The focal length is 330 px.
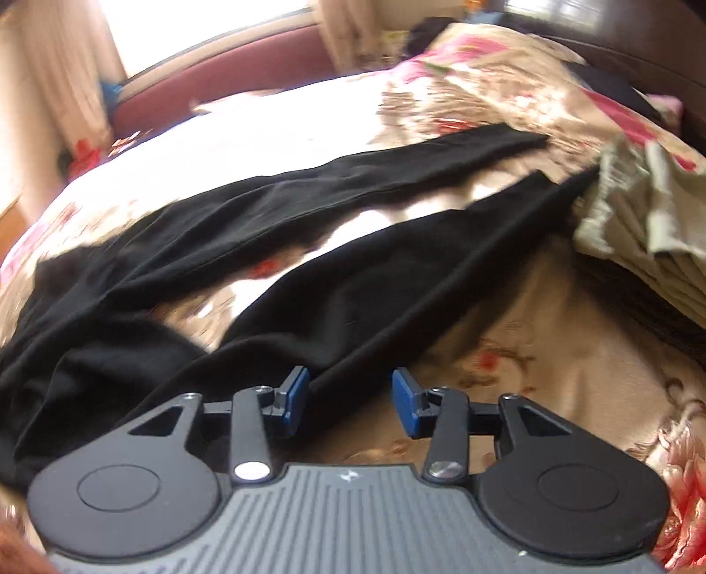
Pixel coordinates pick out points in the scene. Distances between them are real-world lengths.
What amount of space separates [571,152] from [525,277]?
0.288 m

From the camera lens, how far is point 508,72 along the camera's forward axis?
19.60 inches

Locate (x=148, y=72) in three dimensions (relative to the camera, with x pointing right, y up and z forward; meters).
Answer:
(-1.430, 1.588, 1.572)

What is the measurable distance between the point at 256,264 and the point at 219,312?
0.064 metres

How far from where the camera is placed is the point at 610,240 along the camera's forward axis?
0.175 metres

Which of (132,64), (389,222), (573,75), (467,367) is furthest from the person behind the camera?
(132,64)

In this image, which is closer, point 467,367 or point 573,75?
point 467,367

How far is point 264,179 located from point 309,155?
100mm

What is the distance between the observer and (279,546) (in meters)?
0.038

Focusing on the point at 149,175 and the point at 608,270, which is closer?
the point at 608,270

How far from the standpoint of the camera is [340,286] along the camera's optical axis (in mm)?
241

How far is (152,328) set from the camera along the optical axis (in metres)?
0.273

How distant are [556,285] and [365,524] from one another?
10.07 inches

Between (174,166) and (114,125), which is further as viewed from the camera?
(114,125)

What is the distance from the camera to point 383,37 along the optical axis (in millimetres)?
1568

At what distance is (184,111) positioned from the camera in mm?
1726

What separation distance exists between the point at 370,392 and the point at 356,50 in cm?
218.0

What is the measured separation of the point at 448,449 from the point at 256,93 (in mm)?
2146

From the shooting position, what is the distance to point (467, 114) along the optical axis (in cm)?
51.2

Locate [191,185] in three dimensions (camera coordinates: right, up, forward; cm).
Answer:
(-29.2, 20.6, 52.8)

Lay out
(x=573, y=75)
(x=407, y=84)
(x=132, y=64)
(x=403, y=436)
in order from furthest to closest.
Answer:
(x=132, y=64), (x=407, y=84), (x=573, y=75), (x=403, y=436)

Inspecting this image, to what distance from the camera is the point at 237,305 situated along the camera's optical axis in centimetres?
28.7

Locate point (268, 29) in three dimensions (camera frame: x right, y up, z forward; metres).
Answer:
(-0.538, 1.748, 1.558)
